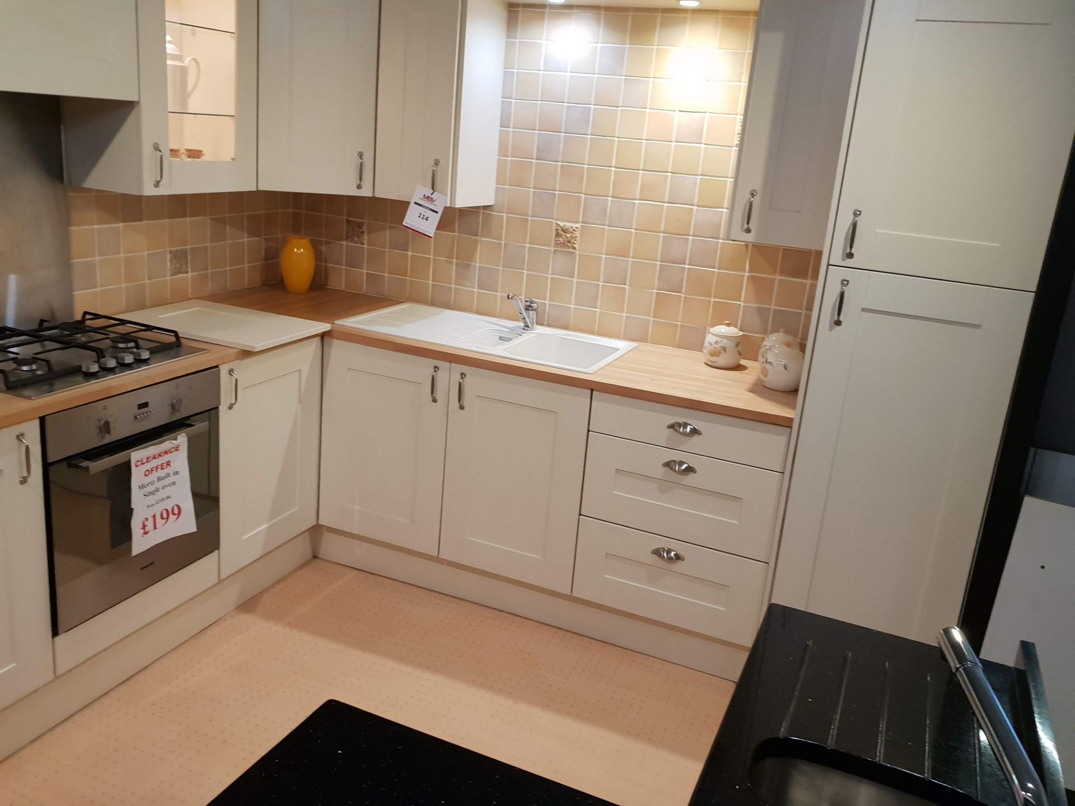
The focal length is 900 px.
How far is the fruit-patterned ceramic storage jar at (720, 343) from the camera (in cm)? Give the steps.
Edges: (725, 322), (725, 369)
Actual size ≈ 15.5 cm
Size in pixels = 369 − 322 = 47 px
Distance = focal length × actual size ÷ size in pixels = 900 × 15.5 ÷ 47 = 296.8 cm
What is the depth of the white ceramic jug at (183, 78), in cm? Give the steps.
Edges: (170, 34), (173, 112)
Actual size ≈ 22.3 cm
Size in pixels = √((173 − 170)² + (112 − 34)²) = 78 px
Distance = focal length × actual size ÷ size in pixels = 900 × 22.3 ÷ 78 = 257.3 cm
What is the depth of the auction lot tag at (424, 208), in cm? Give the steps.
Edges: (432, 190), (416, 232)
Actual size ≈ 15.5 cm
Size in pixels = √((432 − 416)² + (232 − 190)²) = 45 px
Distance = focal length × actual size ÷ size in pixels = 900 × 15.5 ÷ 45 = 310.0 cm
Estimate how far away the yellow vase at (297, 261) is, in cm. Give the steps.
Edges: (297, 236), (297, 293)
Actual size ≈ 22.3 cm
Size in pixels = 293 − 236 = 57 px
Distance = focal length × actual size ÷ size in pixels = 900 × 22.3 ÷ 57 = 352.1 cm
